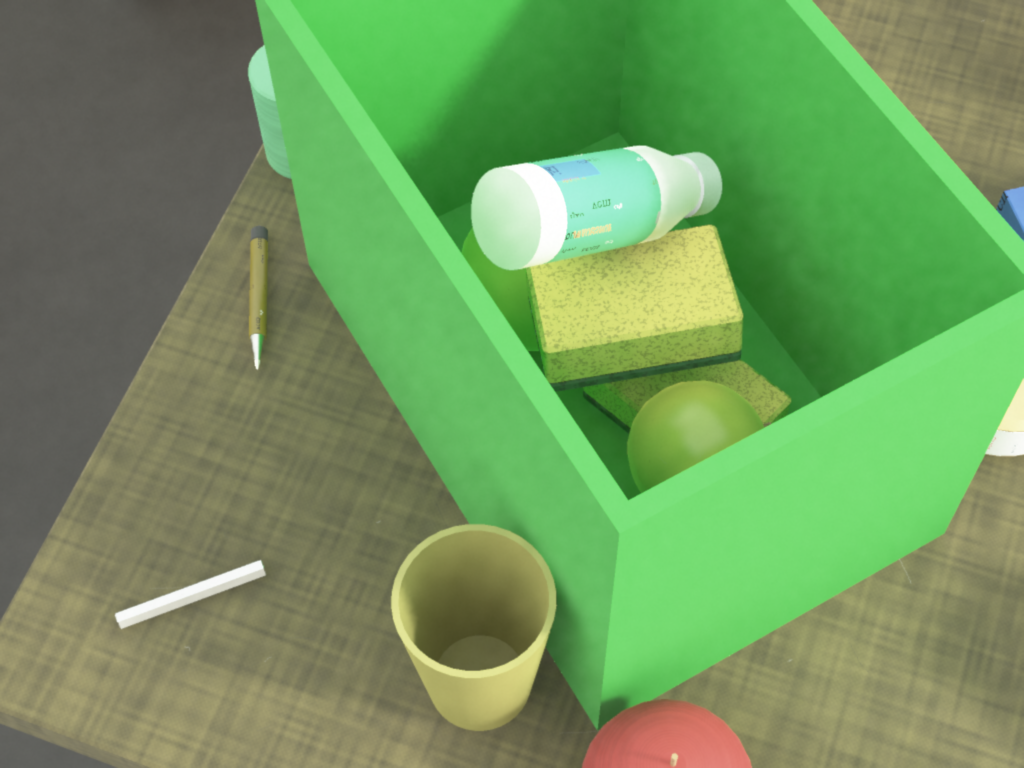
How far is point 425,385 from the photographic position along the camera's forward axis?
30.75 inches

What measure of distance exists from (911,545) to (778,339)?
0.434 feet

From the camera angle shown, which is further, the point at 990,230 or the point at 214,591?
the point at 214,591

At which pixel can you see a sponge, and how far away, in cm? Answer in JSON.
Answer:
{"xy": [636, 310], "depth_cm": 77.1}

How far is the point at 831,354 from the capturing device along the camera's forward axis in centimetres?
83.4

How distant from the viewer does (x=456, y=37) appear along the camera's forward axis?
2.663 feet

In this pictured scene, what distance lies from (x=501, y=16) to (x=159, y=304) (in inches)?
46.17

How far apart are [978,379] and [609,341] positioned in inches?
6.70

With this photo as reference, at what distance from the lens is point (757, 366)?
0.878 metres

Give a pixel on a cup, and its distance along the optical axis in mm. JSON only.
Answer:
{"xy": [475, 621], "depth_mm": 793}

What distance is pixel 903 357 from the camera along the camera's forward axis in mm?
628

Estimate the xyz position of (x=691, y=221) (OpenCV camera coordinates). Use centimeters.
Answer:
(9.7, -8.8, 91.7)

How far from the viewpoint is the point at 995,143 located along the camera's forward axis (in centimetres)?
95.1

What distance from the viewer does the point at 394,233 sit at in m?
0.697

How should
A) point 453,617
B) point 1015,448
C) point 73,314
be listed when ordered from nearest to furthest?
1. point 453,617
2. point 1015,448
3. point 73,314

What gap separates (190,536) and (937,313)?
0.375 meters

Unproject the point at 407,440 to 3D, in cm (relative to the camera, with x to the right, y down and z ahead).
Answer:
(-5.3, 2.9, 86.1)

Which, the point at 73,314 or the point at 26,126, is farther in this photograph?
the point at 26,126

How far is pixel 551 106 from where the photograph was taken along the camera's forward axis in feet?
2.951
